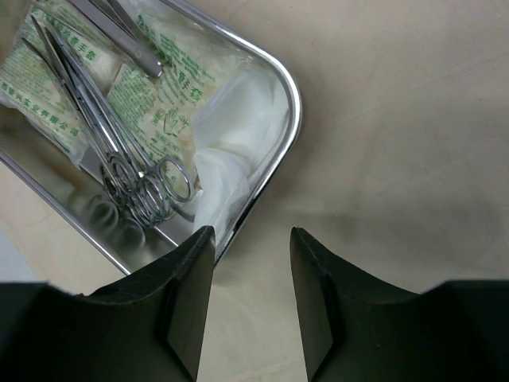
### How far does the tweezers lie from the point of view of this shot? Measure in cm. Tell me briefly.
The tweezers sit about 20.0 cm away.

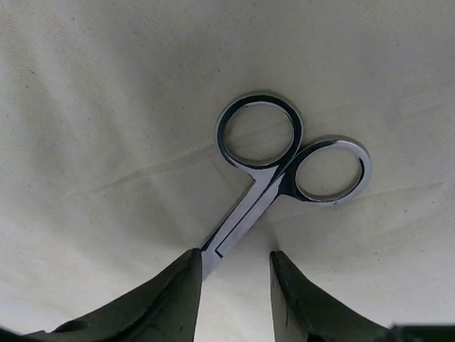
### How far does the cloth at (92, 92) lie from the point of view of this shot? Measure in cm. Tell me briefly.
The cloth sits about 10.9 cm away.

